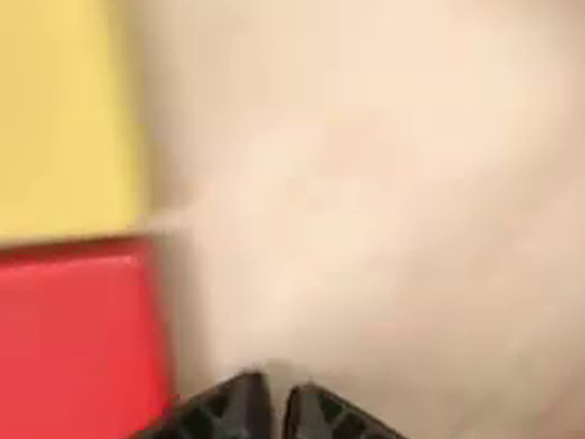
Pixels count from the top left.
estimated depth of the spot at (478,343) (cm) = 12.5
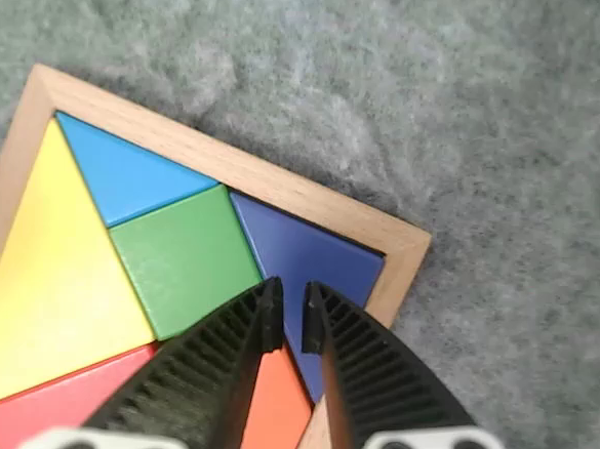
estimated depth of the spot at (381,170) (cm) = 13.9
